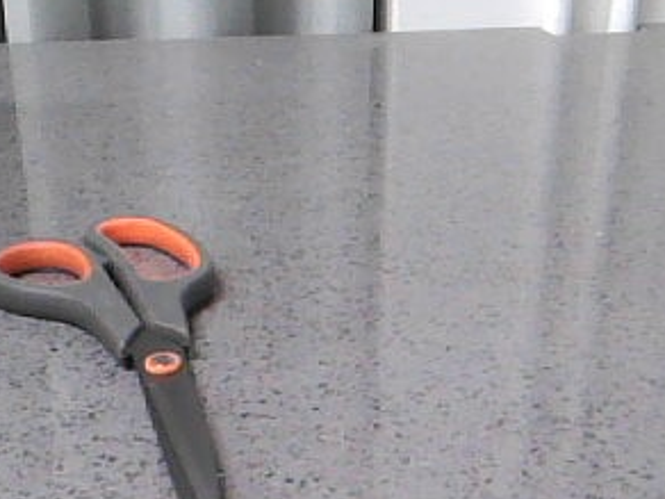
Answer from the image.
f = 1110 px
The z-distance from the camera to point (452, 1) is 82.2cm.
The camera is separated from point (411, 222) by 45.9cm.
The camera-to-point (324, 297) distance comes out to 38.9cm.
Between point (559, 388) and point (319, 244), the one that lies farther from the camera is point (319, 244).
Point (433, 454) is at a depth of 29.6cm.
